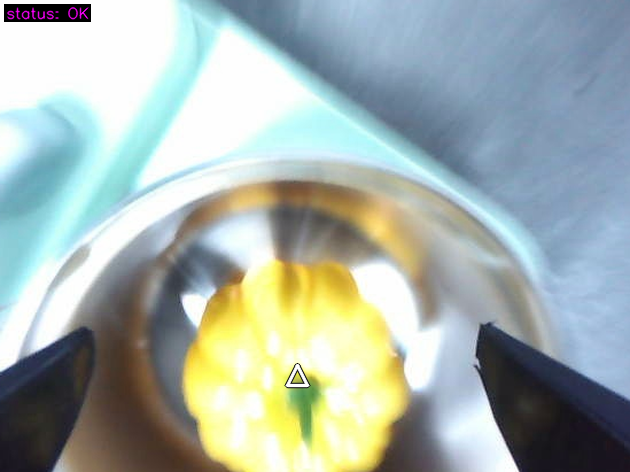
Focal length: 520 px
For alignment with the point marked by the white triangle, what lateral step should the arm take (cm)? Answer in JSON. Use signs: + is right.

{"right_cm": 0.3}

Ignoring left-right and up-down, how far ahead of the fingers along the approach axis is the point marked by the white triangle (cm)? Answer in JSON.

{"answer_cm": 3.5}

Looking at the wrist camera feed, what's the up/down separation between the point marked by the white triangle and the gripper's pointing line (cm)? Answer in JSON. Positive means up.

{"up_cm": -3.7}

